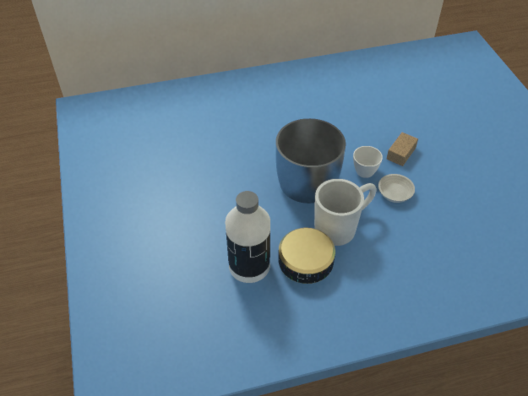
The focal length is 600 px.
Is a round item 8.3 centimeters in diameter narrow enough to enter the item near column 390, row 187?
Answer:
no
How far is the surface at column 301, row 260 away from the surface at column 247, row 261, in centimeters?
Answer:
8.3
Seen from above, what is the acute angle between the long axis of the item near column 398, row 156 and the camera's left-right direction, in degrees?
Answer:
56
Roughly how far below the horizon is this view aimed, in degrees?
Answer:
49
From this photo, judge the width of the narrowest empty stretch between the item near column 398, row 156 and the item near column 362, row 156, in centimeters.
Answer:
2.7
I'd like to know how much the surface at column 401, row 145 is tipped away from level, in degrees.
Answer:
0
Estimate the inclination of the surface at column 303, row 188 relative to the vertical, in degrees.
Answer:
5
